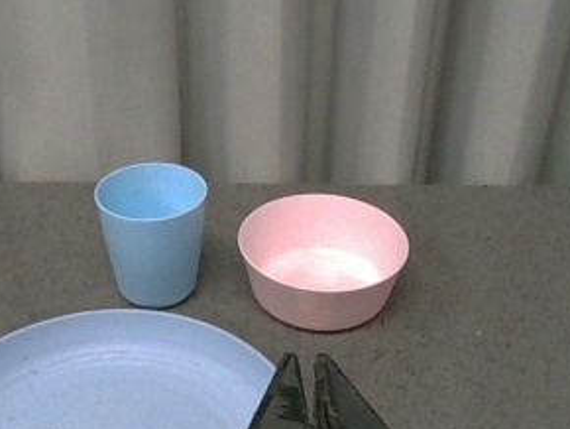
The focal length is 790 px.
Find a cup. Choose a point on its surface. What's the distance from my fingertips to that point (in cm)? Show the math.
Where the fingertips would meet: at (282, 372), depth: about 10.0 cm
Cup: at (152, 201), depth: about 57.8 cm
Ahead = object depth - fingertip depth = 57.8 - 10.0 = 47.8 cm
Right of the fingertips: about -5.9 cm
Down from the fingertips: about -1.9 cm
Total distance = sqrt(ahead^2 + right^2 + down^2) = sqrt(47.8^2 + (-5.9)^2 + (-1.9)^2) = 48.2 cm
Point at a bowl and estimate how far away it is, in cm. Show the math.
Position in the image: (323, 254)
Opposite edges: (246, 261), (405, 261)
Size in the image = 405 - 246 = 159 px
Real size: about 11.4 cm
Depth = focal length * real size / size in the image = 790 * 11.4 / 159 = 56.6 cm
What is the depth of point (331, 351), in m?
0.52
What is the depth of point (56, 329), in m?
0.49
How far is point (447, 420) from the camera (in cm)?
46.3
